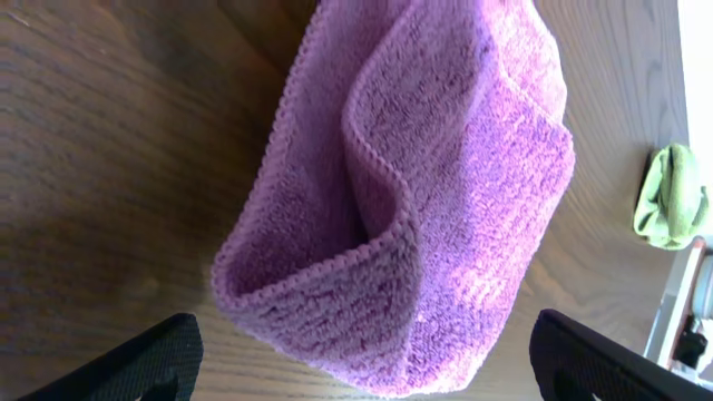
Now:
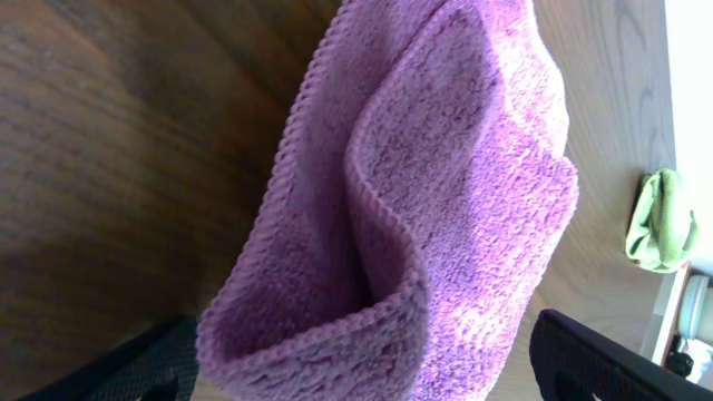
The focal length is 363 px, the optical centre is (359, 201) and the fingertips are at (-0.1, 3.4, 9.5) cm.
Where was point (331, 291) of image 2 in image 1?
[331, 241]
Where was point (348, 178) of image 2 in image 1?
[345, 136]
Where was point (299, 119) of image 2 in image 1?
[297, 80]
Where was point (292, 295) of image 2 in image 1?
[295, 241]
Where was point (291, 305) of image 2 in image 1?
[294, 250]
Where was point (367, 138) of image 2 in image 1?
[362, 100]
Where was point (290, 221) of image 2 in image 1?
[290, 172]
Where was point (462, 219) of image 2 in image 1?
[460, 184]
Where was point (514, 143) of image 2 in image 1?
[509, 109]
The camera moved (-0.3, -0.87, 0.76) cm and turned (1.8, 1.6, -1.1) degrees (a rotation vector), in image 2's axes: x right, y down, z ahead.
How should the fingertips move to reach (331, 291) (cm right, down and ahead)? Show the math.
Same point in image 1: (331, 241)
Lens distortion: small
With the camera's turn undone = (331, 241) rotated by (-1.8, -1.6, 1.1) degrees = (320, 252)
Shift in y = 252 − 291 = -39 px
Pixels from centre = 252 − 201 = 51 px
Depth = (focal length × move down − pixels from centre × move ahead) / shift = (363 × (-0.87) − 51 × 0.76) / (-39) = (-315.81 − 38.76) / (-39) = -354.57 / (-39) = 9.1 cm
Right of the camera = (x − centre x) × depth / focal length = (331 − 359) × 9.1 / 363 = -0.7 cm
Down from the camera = (y − centre y) × depth / focal length = (291 − 201) × 9.1 / 363 = 2.3 cm
Offset = (right, down, depth) − fingertips = (-0.7, 2.3, 9.1) − (-0.1, 3.4, 9.5) = (-0.6, -1.1, -0.4) cm
Between the fingers? maybe
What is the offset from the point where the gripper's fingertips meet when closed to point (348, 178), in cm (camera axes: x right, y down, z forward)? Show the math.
Same point in image 1: (345, 136)
Lens distortion: small
With the camera's turn undone = (345, 136) rotated by (-1.8, -1.6, 1.1) degrees = (336, 147)
Shift in y = 147 − 178 = -31 px
Pixels from centre = 147 − 201 = -54 px
Depth = (focal length × move down − pixels from centre × move ahead) / shift = (363 × (-0.87) − (-54) × 0.76) / (-31) = (-315.81 − (-41.04)) / (-31) = -274.77 / (-31) = 8.9 cm
Right of the camera = (x − centre x) × depth / focal length = (348 − 359) × 8.9 / 363 = -0.3 cm
Down from the camera = (y − centre y) × depth / focal length = (178 − 201) × 8.9 / 363 = -0.6 cm
Offset = (right, down, depth) − fingertips = (-0.3, -0.6, 8.9) − (-0.1, 3.4, 9.5) = (-0.2, -4.0, -0.6) cm
Between the fingers? no
